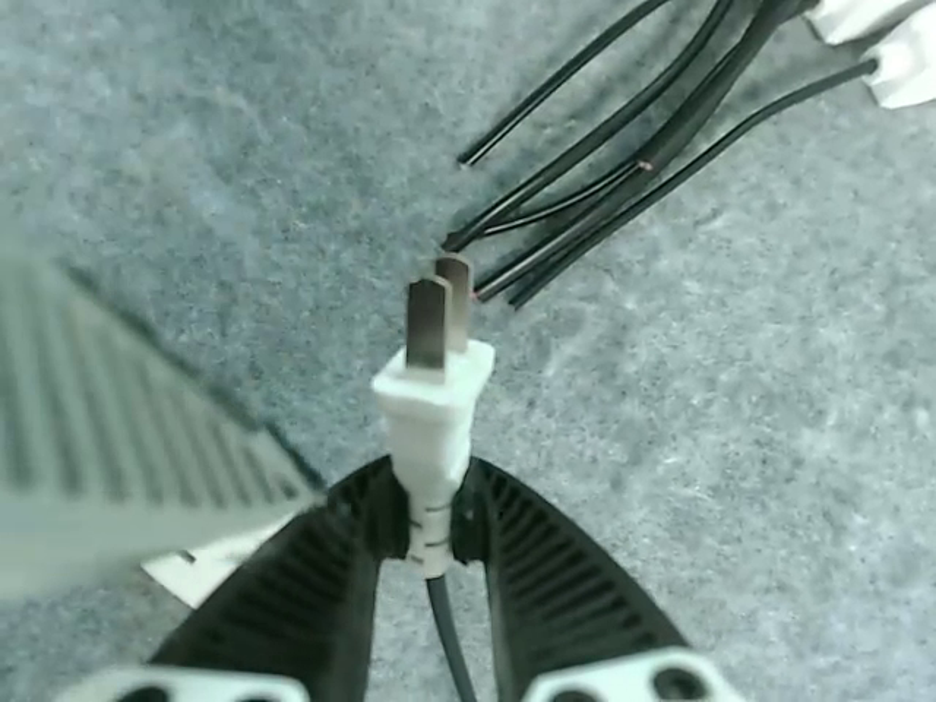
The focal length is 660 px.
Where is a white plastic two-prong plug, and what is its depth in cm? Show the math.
Position in the image: (430, 386)
Edges: (378, 403), (471, 423)
Apparent size = √((471 - 378)² + (423 - 403)²) = 95 px
Real size ≈ 1.3 cm
Distance from the camera = focal length × real size / apparent size = 660 × 1.3 / 95 = 9.0 cm
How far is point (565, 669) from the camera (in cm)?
7.9
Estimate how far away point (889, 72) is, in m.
0.201
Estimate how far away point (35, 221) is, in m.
0.171
